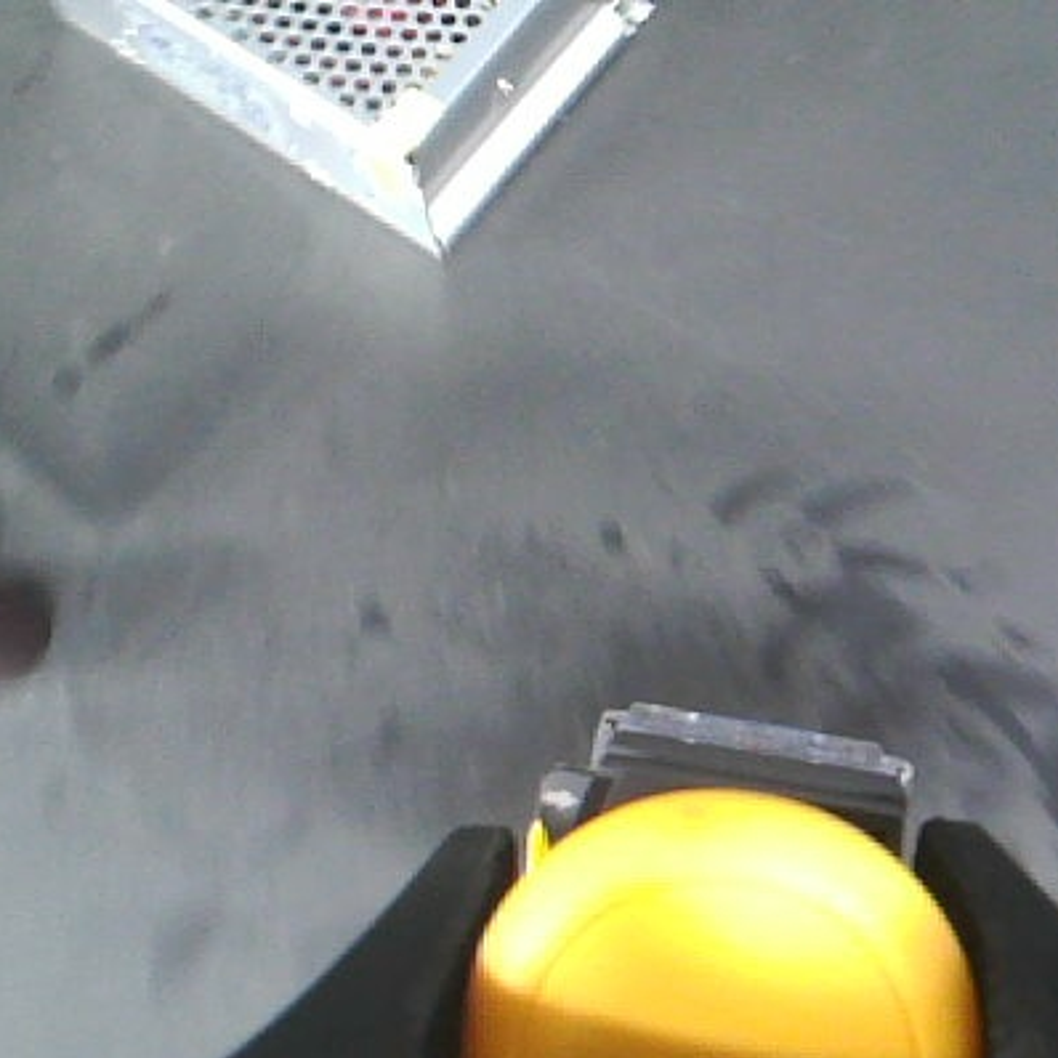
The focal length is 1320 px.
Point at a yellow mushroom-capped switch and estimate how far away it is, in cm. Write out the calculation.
Position in the image: (724, 1022)
Edge pixels: (469, 1032), (979, 1032)
Apparent size = 979 - 469 = 510 px
True size ≈ 3.5 cm
Distance from the camera = focal length · true size / apparent size = 1320 · 3.5 / 510 = 9.1 cm
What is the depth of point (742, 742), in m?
0.124
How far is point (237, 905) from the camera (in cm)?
29.4
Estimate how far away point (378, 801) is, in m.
0.303
